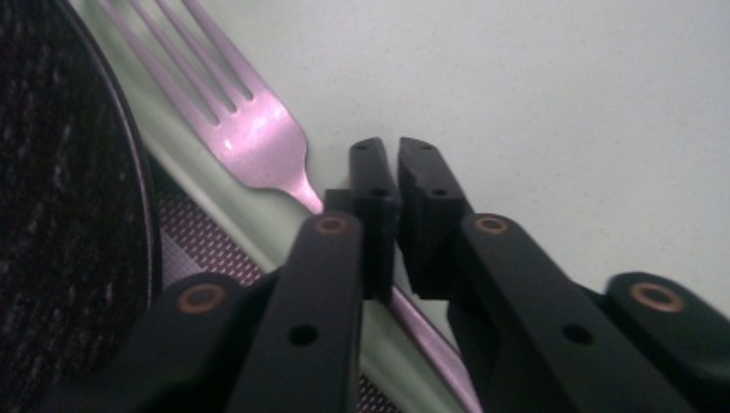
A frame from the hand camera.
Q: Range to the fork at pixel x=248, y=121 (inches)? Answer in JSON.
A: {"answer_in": 4.2}
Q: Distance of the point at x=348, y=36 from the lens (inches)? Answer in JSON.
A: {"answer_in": 4.5}
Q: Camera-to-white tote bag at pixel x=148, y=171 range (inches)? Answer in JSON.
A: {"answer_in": null}
